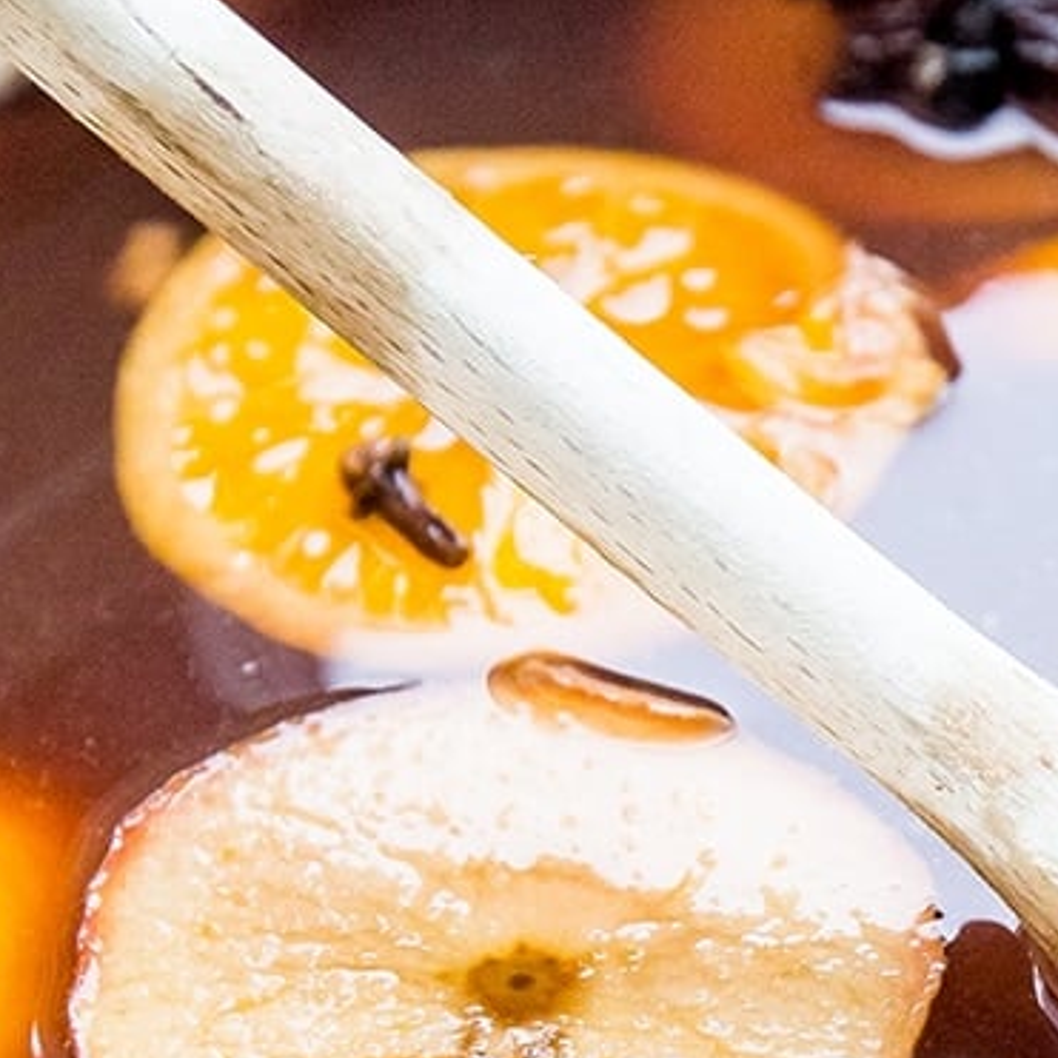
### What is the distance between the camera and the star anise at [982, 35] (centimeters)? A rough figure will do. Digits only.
41

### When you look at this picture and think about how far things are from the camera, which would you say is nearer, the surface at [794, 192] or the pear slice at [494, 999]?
pear slice at [494, 999]

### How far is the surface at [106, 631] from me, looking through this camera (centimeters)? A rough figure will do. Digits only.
38

